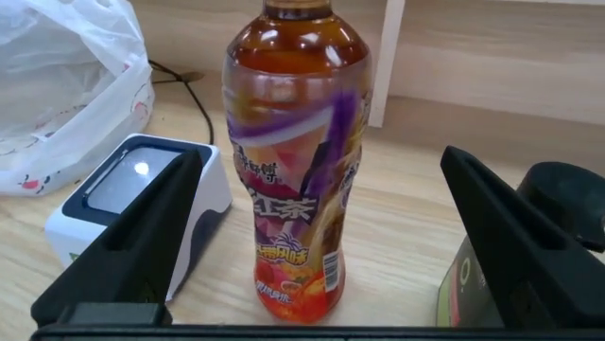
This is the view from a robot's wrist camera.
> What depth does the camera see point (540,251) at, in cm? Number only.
7.5
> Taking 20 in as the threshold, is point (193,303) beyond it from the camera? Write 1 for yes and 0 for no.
0
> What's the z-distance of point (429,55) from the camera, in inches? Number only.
16.7
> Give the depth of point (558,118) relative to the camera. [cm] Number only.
41.5
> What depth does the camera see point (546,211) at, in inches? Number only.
4.8
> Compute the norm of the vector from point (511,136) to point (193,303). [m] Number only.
0.402
